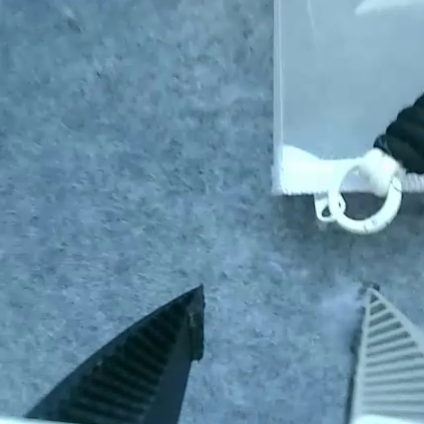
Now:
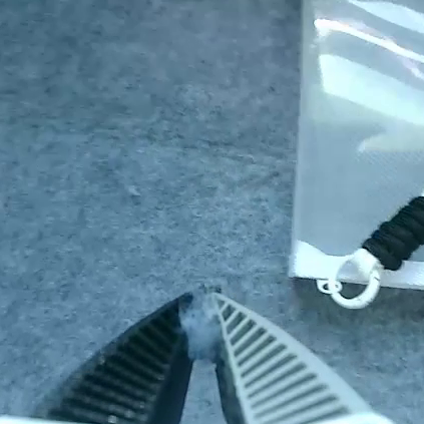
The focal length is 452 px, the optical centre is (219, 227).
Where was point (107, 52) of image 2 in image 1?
out of view
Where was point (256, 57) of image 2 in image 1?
out of view
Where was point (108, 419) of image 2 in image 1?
on the gripper
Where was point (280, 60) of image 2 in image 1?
out of view
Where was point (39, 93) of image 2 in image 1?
out of view
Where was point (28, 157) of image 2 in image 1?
out of view
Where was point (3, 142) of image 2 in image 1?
out of view
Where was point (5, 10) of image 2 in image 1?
out of view
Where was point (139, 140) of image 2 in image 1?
out of view
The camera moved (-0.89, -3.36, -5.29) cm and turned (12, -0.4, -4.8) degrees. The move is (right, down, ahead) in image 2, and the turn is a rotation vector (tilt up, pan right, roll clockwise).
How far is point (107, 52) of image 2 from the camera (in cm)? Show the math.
Same point in image 1: out of view, so can't triangulate
Depth by eye: about 26.5 cm
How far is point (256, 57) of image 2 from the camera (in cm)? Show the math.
Same point in image 1: out of view, so can't triangulate
Depth by eye: about 24.2 cm
